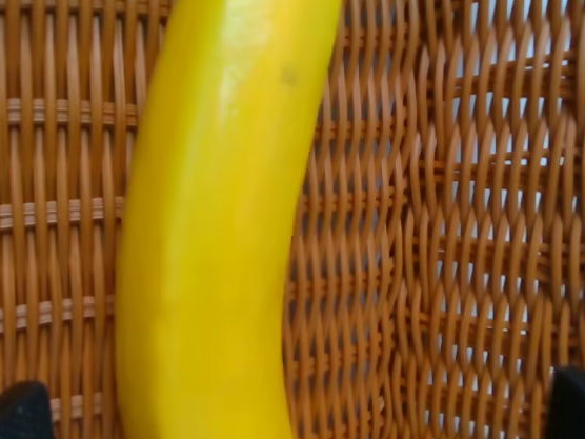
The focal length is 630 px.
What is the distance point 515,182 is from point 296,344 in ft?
0.271

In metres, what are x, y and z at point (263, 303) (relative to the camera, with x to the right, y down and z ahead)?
(-0.006, 0.019, 0.141)

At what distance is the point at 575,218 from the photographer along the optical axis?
18.0cm

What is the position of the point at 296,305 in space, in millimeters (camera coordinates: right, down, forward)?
(1, 27, 198)

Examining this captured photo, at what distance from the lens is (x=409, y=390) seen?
0.219 metres

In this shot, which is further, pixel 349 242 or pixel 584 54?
pixel 349 242

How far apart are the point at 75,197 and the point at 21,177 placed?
0.013 meters

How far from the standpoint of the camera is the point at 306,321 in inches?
7.91

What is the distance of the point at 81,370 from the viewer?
171 millimetres

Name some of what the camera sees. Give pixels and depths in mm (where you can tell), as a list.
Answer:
- weave (449, 230)
- banana (212, 240): 131 mm

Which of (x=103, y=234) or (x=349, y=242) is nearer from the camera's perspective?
(x=103, y=234)

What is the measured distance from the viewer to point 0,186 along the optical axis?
0.153 m

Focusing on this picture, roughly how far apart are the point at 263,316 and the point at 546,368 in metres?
0.098

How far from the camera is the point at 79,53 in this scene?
0.155m

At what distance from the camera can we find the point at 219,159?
129mm

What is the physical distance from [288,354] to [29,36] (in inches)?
4.52

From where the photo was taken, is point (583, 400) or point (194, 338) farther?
point (194, 338)

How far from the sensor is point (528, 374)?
0.637 feet
